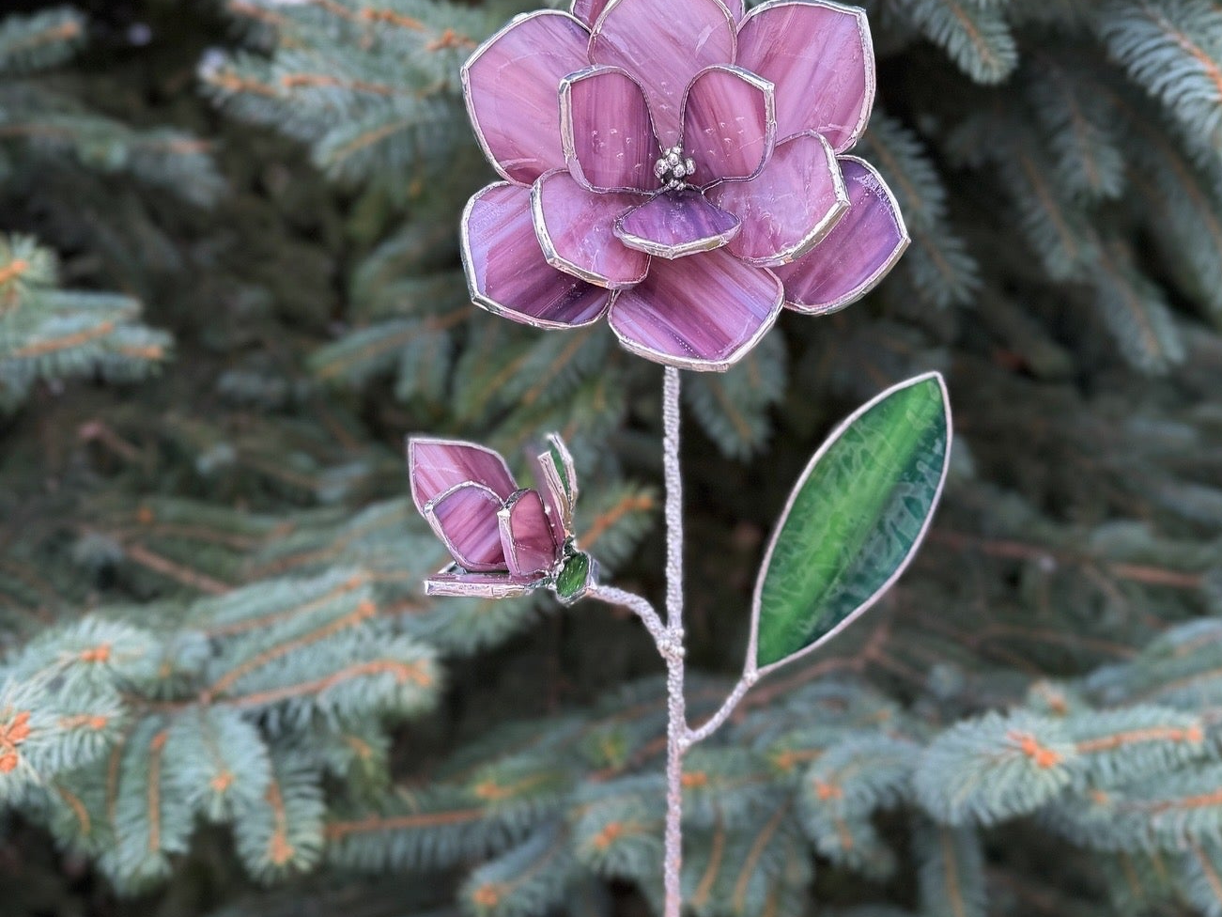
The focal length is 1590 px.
measured depth of the metal flower stem at (672,692): 47.8 cm
true width of the small green glass piece at (853,520): 4.1 cm
Euclidean the metal flower stem at (672,692)–the pink-purple glass petal at (663,39): 19.3 cm
the small green glass piece at (853,520) span: 10.3 cm
